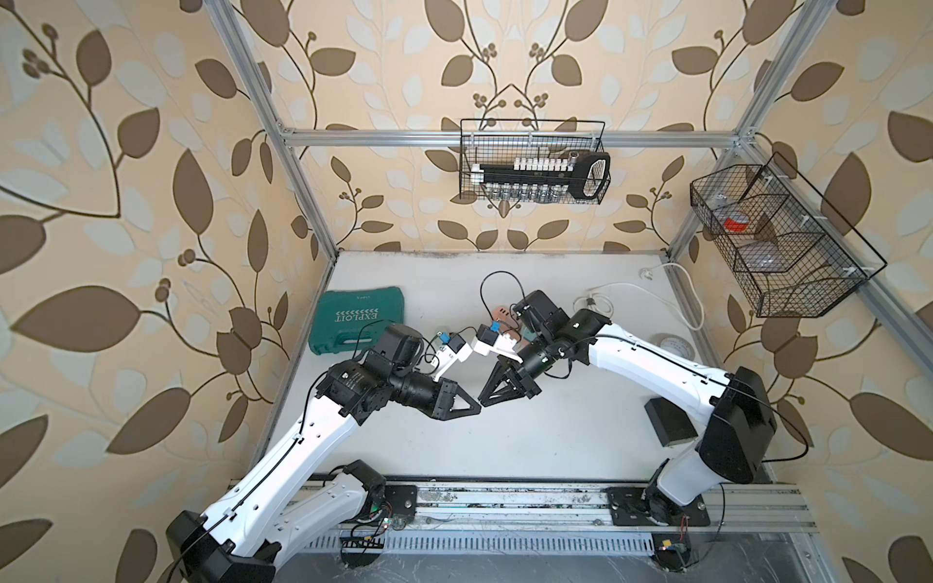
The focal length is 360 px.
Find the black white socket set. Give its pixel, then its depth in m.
(583, 175), 0.855 m
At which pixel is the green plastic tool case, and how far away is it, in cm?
(340, 322), 99.5 cm
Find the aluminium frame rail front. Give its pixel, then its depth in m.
(439, 518), 0.737 m
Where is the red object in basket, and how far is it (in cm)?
(732, 224), 81.7 cm
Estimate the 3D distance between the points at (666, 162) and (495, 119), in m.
0.498
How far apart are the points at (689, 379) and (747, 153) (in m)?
0.751
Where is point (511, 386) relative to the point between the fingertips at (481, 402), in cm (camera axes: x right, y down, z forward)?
5.4, -3.3, -1.3
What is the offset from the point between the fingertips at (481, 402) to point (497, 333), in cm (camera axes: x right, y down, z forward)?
2.8, -13.1, -2.4
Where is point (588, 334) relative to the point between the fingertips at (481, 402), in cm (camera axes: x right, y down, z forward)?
16.9, -13.8, -9.4
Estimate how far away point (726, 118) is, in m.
0.907
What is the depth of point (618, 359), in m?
0.526
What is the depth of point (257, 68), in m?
0.827
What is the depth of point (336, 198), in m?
1.093
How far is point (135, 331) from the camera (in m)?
0.567
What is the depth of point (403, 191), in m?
1.077
